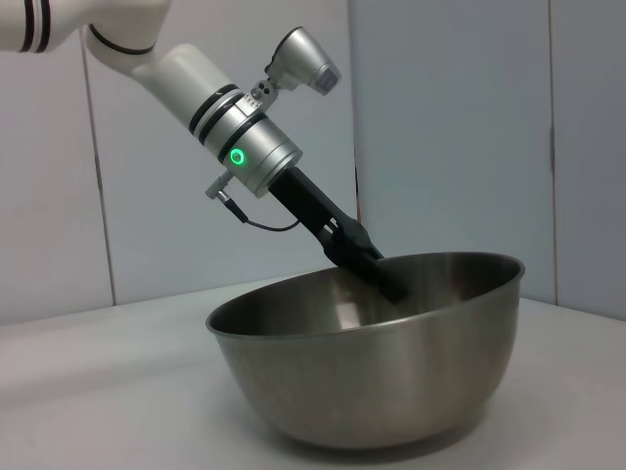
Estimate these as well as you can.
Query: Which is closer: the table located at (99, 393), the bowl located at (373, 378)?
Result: The bowl.
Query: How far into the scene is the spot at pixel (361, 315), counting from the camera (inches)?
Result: 19.8 inches.
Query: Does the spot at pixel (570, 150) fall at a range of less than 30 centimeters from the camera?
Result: No.
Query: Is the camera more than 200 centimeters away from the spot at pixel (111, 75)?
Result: No.
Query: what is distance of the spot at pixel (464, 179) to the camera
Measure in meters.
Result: 0.776 meters.
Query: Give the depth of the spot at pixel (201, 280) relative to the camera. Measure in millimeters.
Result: 881 millimeters.
